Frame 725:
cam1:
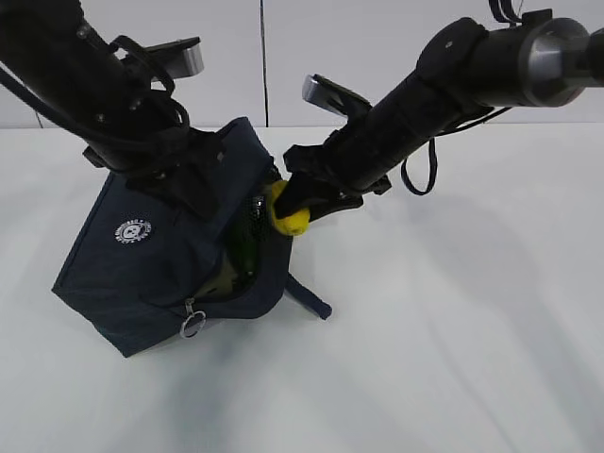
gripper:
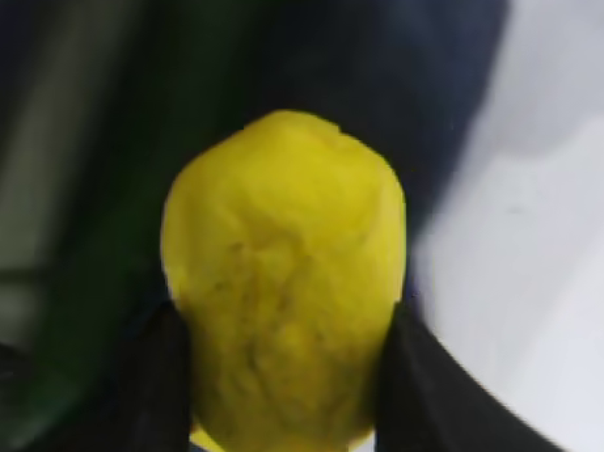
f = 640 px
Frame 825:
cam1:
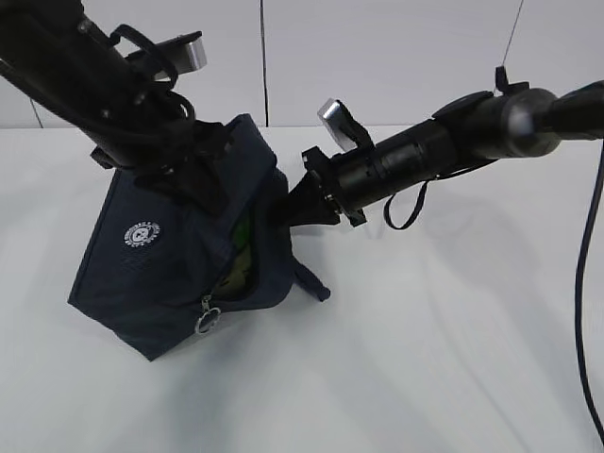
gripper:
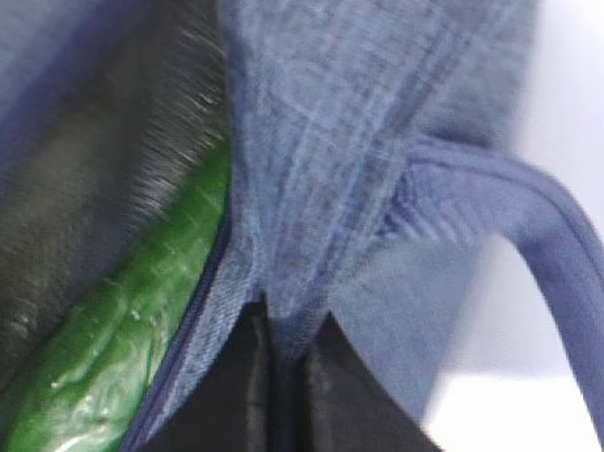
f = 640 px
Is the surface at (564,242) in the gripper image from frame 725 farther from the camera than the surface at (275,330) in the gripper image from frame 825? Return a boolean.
True

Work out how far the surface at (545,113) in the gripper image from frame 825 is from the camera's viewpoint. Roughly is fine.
About 0.18 meters.

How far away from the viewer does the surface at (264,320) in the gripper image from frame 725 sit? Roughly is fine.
About 0.11 meters.

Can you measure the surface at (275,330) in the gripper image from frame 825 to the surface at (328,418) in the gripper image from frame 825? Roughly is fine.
About 0.03 meters.

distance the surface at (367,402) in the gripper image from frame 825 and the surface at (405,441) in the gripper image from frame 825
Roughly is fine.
About 0.01 meters.

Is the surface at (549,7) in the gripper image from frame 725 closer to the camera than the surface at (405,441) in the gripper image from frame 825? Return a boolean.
False

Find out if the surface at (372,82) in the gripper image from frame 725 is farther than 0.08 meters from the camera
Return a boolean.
True

